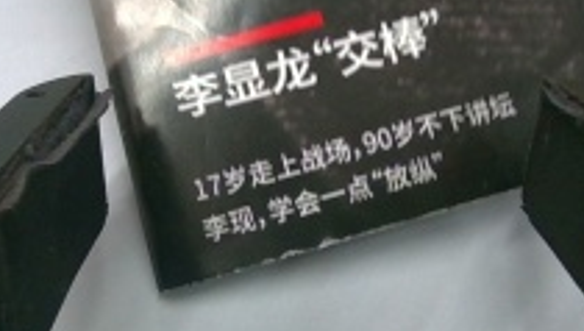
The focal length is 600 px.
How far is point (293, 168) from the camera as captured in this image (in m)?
0.100

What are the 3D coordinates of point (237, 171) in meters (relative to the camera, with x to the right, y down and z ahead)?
(-0.009, 0.001, 0.099)

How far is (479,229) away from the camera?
0.115 meters

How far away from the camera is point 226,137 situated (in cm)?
9.9

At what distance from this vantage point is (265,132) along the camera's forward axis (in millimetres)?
100

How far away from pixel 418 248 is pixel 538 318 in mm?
24

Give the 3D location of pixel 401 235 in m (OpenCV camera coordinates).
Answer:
(0.020, 0.013, 0.113)

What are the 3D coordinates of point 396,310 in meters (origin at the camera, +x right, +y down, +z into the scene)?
(0.018, 0.025, 0.108)

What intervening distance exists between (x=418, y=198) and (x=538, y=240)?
2.9cm

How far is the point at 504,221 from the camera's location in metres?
0.116

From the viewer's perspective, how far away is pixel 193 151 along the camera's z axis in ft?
0.324

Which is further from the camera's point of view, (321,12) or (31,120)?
(321,12)

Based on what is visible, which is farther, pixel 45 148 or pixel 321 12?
pixel 321 12

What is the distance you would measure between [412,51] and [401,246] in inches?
1.45

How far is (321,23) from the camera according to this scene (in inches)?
3.78

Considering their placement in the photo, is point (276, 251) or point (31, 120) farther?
point (276, 251)

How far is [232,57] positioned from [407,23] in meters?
0.029

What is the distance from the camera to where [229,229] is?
3.90 inches

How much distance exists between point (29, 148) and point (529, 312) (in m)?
0.088

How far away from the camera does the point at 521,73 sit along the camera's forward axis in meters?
0.096

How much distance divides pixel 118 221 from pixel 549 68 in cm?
7.8
